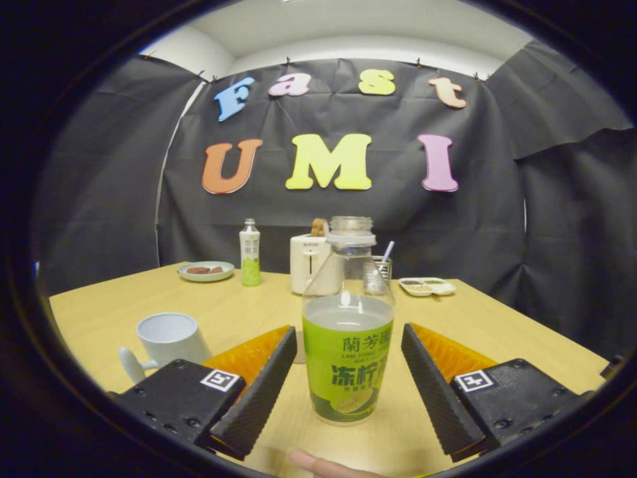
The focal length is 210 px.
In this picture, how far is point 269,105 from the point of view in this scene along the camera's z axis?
0.886 metres

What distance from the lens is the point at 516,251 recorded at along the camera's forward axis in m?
0.626

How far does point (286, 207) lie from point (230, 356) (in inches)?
31.38

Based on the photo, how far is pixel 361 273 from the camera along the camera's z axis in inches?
5.04

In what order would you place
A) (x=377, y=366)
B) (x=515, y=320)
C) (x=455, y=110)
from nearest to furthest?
(x=377, y=366) < (x=515, y=320) < (x=455, y=110)

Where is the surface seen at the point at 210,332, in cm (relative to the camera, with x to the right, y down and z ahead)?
(-18.8, 17.4, 29.0)

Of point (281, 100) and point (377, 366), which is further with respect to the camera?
point (281, 100)

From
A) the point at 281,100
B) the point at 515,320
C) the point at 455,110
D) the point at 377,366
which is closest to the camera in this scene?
the point at 377,366

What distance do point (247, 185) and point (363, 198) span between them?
0.505 m

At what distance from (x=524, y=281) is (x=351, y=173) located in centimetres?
95.3

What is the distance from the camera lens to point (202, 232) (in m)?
0.898

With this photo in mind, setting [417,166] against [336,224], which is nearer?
[336,224]

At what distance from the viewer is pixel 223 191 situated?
2.936 feet

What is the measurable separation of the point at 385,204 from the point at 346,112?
0.553 meters

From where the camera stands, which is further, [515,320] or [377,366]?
[515,320]

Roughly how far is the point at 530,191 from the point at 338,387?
1058 mm

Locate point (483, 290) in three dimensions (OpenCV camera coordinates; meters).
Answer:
(0.697, 0.257, 0.691)

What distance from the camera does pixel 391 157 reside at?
79.6 centimetres

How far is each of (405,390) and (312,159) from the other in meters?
0.914

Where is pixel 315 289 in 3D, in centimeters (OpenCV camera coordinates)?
(-0.3, 3.7, 13.2)

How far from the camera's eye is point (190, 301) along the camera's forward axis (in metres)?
0.418

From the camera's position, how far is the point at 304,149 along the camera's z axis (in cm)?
86.3

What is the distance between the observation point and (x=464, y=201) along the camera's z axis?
2.378 ft
